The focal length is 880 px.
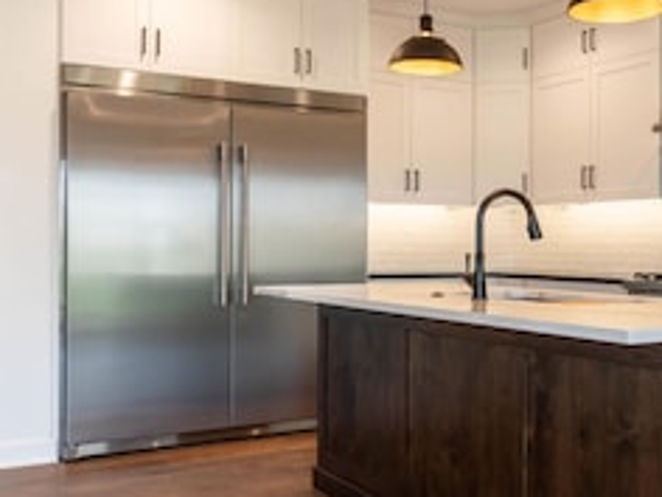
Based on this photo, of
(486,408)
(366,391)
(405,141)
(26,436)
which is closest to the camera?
(486,408)

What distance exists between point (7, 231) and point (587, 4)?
10.4 ft

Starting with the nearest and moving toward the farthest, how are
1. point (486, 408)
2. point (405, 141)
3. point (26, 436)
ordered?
point (486, 408) → point (26, 436) → point (405, 141)

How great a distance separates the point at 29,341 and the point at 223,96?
1666mm

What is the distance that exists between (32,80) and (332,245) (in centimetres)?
190

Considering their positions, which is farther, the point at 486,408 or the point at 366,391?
the point at 366,391

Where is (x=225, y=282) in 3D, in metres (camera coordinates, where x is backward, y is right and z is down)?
(-5.04, -0.58, 0.18)

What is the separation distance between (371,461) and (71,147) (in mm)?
2321

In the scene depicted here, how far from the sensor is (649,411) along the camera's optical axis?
226 centimetres

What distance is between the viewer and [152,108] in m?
4.88

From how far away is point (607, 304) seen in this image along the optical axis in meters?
2.79

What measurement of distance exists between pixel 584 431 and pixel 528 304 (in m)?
0.53

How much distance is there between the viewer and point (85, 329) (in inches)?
186

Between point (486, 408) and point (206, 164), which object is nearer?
point (486, 408)

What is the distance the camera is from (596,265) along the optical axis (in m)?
6.06

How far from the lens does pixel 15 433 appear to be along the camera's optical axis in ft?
15.3

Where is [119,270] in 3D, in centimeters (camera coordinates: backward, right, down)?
(-480, -111, 11)

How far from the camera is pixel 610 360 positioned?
2373mm

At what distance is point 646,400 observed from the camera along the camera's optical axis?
7.43 feet

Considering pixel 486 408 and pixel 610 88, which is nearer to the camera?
pixel 486 408

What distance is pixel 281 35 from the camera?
5.26 meters

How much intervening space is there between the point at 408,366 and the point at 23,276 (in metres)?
2.31

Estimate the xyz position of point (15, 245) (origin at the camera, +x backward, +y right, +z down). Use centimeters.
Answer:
(-468, -160, -2)
